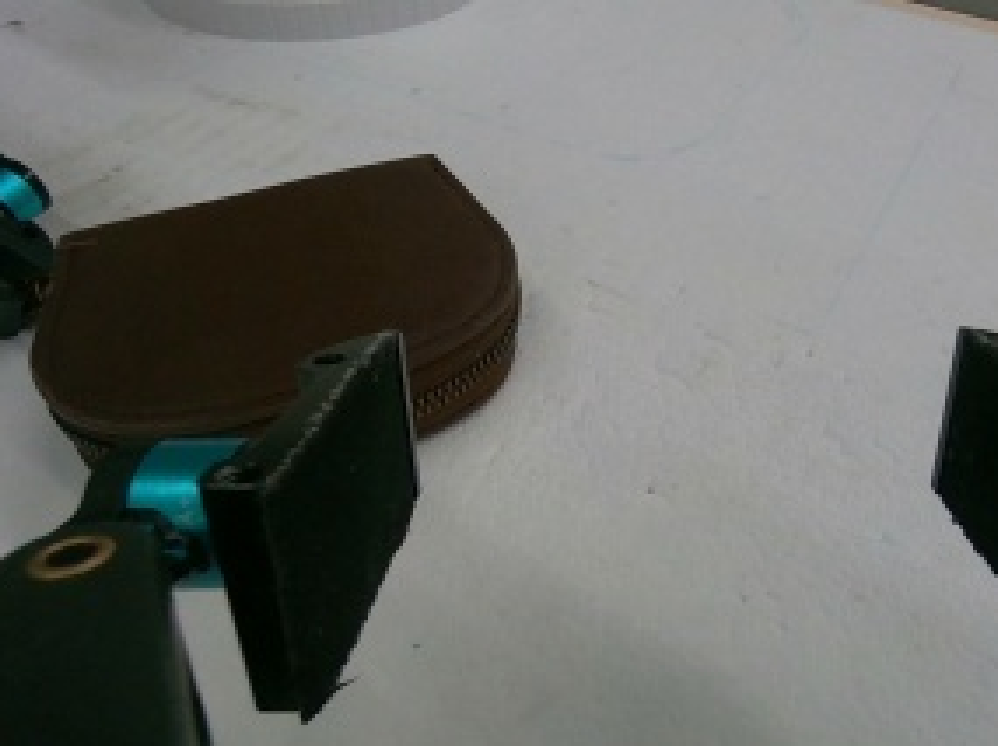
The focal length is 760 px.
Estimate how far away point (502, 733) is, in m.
0.136
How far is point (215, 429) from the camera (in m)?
0.149
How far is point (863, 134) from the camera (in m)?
0.288
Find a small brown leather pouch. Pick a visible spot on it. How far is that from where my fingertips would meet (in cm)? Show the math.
Where the fingertips would meet: pixel (675, 464), depth ≈ 11.2 cm
Small brown leather pouch: pixel (204, 288), depth ≈ 17.2 cm
Ahead = object depth - fingertip depth = 17.2 - 11.2 = 6.0 cm
Right of the fingertips ≈ -10.2 cm
Down from the fingertips ≈ -3.6 cm
Total distance = √(ahead² + right² + down²) = √(6.0² + (-10.2)² + (-3.6)²) = 12.4 cm
